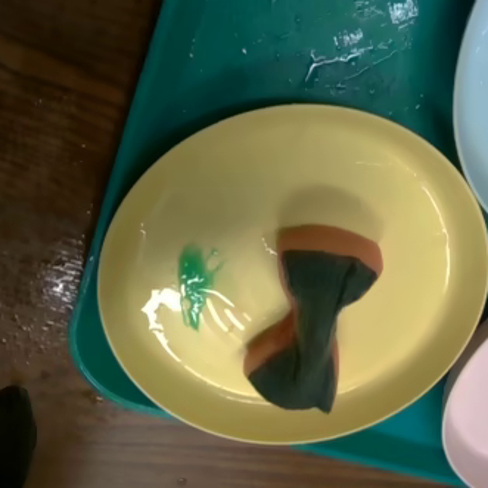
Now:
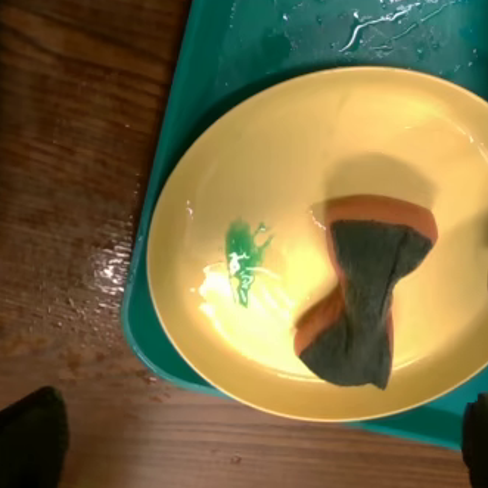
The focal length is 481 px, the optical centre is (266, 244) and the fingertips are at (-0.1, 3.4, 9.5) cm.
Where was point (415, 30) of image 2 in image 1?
[367, 72]
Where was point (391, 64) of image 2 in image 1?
[344, 103]
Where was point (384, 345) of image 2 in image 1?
[329, 370]
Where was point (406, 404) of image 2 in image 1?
[349, 428]
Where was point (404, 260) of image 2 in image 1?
[350, 290]
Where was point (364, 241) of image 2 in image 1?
[314, 270]
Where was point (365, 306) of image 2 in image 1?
[313, 333]
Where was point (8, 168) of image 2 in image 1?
out of view
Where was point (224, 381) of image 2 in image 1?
[171, 402]
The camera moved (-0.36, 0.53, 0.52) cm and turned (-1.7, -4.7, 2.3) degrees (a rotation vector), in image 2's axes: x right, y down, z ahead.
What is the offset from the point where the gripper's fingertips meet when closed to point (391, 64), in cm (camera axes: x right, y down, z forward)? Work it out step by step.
Same point in image 1: (344, 103)
Lens distortion: small
Without the rotation = (344, 103) rotated by (1.7, 4.7, -2.3) degrees = (380, 81)
Parallax in y = 81 - 64 = 17 px
Pixels from centre = 81 - 244 = -163 px
Depth = (focal length * move down - pixels from centre * move ahead) / parallax = (481 * 0.53 - (-163) * 0.52) / 17 = (254.93 - (-84.76)) / 17 = 339.69 / 17 = 20.0 cm
Right of the camera = (x - centre x) * depth / focal length = (391 - 266) * 20.0 / 481 = 5.2 cm
Down from the camera = (y - centre y) * depth / focal length = (64 - 244) * 20.0 / 481 = -7.5 cm
Offset = (right, down, depth) - fingertips = (5.2, -7.5, 20.0) - (-0.1, 3.4, 9.5) = (5.3, -10.9, 10.5) cm
Would the fingertips close on that exact spot? no
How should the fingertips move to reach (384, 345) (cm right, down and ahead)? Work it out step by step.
Same point in image 1: (329, 370)
Lens distortion: small
Without the rotation = (329, 370) rotated by (1.7, 4.7, -2.3) degrees = (374, 353)
Parallax in x = 374 - 384 = -10 px
Pixels from centre = 374 - 266 = 108 px
Depth = (focal length * move right - pixels from centre * move ahead) / parallax = (481 * (-0.36) - 108 * 0.52) / (-10) = (-173.16 - 56.16) / (-10) = -229.32 / (-10) = 22.9 cm
Right of the camera = (x - centre x) * depth / focal length = (384 - 266) * 22.9 / 481 = 5.6 cm
Down from the camera = (y - centre y) * depth / focal length = (345 - 244) * 22.9 / 481 = 4.8 cm
Offset = (right, down, depth) - fingertips = (5.6, 4.8, 22.9) - (-0.1, 3.4, 9.5) = (5.7, 1.4, 13.4) cm
Would the fingertips close on that exact spot? no
